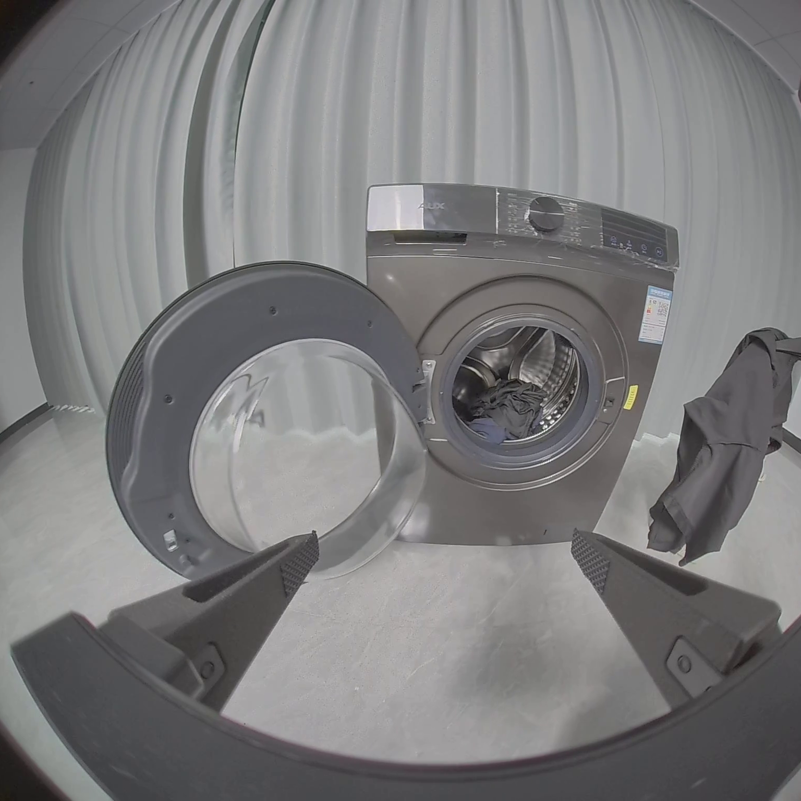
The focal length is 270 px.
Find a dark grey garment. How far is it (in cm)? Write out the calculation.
Pixel: (514, 401)
Endpoints: (485, 391), (537, 419)
Span in the image = √((537 - 485)² + (419 - 391)²) = 59 px
Actual span ≈ 16.2 cm
Distance = focal length × actual span / span in the image = 270 × 16.2 / 59 = 74.1 cm
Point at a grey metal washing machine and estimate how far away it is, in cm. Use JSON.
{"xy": [504, 284], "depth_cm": 44.3}
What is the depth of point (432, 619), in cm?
52.0
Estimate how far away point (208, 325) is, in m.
0.191
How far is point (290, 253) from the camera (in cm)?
90.7
